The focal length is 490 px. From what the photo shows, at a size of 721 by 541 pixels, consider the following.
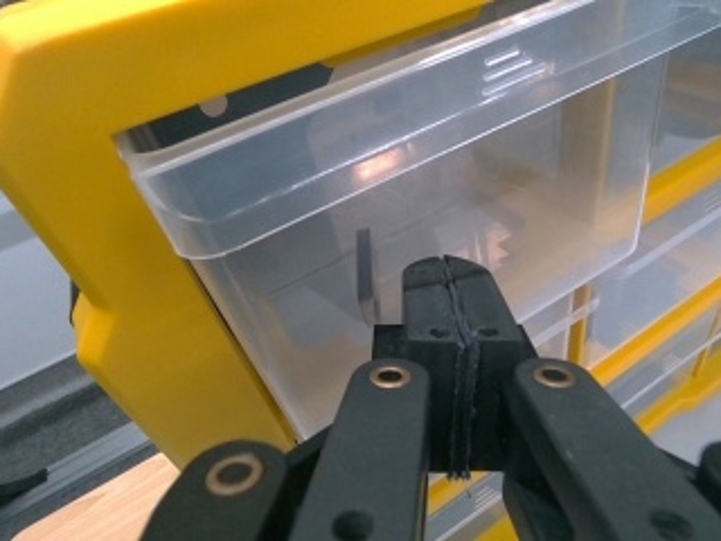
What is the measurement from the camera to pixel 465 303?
92mm

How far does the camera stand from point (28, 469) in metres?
1.172

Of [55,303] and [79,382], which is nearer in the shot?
[55,303]

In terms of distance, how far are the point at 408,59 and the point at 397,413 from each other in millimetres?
65

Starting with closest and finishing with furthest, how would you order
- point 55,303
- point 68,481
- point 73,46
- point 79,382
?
1. point 73,46
2. point 68,481
3. point 55,303
4. point 79,382

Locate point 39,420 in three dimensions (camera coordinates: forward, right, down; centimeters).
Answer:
(127.1, -80.3, 37.6)

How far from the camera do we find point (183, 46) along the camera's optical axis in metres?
0.073

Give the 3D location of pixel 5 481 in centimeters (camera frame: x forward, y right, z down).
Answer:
(116.3, -80.9, 48.2)

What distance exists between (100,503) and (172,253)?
393 millimetres

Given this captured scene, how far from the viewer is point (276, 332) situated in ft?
0.305

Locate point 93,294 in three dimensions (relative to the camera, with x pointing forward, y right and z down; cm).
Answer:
(8.5, -4.5, 0.4)

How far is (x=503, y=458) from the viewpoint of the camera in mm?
81

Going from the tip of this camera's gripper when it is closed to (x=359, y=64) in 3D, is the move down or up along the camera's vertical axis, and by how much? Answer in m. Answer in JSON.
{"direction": "up", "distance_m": 0.045}

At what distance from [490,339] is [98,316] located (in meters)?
0.068

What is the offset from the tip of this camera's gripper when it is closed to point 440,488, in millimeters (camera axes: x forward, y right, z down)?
(90, 17, 84)

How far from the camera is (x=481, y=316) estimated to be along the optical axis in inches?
3.45

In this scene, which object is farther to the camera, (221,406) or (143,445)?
(143,445)

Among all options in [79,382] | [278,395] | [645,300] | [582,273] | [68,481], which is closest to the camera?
[278,395]

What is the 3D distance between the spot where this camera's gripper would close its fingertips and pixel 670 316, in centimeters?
19.0

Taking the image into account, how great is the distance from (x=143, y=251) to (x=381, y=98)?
4.9 cm

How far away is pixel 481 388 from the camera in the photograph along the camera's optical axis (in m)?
0.082

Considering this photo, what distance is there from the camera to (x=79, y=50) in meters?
0.067

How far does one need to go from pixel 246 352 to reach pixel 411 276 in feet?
0.132

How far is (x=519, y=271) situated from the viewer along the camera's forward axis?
0.150 meters

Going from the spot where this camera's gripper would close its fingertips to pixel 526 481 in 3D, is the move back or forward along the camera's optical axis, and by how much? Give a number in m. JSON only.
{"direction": "back", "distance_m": 0.041}

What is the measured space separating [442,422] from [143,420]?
6.1cm

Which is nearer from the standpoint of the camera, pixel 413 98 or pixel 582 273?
pixel 413 98
